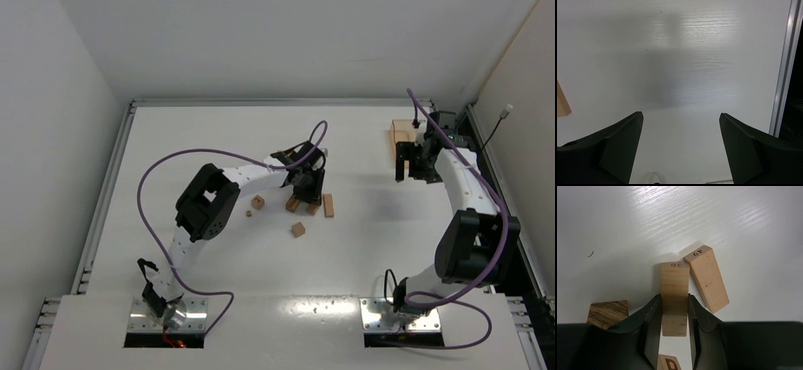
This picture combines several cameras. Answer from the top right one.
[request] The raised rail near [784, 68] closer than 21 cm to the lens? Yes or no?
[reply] No.
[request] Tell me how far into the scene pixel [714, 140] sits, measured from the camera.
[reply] The depth is 33.0 cm.
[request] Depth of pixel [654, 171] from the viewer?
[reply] Roughly 35.6 cm from the viewpoint.
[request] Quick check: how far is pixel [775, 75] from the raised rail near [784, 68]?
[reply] They're about 1.8 cm apart.
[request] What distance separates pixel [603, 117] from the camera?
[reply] It's 29.2 cm away.
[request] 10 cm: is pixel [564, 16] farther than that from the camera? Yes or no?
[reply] Yes.
